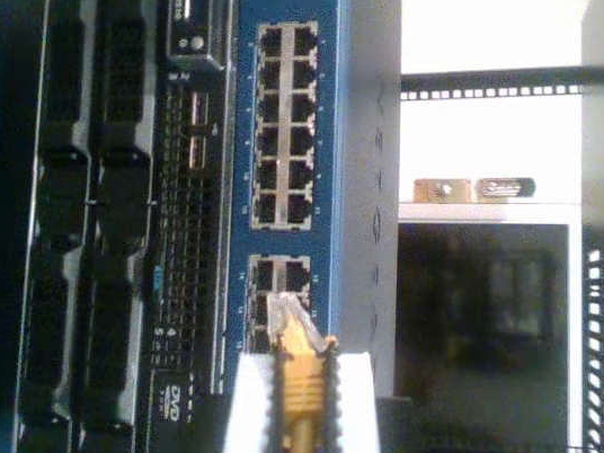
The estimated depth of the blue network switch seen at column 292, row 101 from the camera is 27 cm.
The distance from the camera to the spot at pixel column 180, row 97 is 27 cm.
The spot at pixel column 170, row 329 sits 27 cm from the camera.
